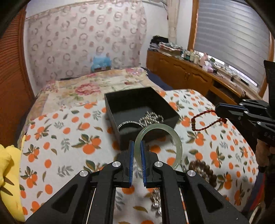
measured distance the orange-print cloth at (60, 143) to the spot at (84, 59): 193 centimeters.
the open black box at (120, 103) z-depth: 27 centimeters.
range the open black box at (120, 103) to the wooden cabinet at (180, 76): 148 centimeters.
the spot at (210, 180) ↔ the spot at (123, 185) distance: 19 centimeters.
the spot at (84, 59) camera distance: 155 centimeters.
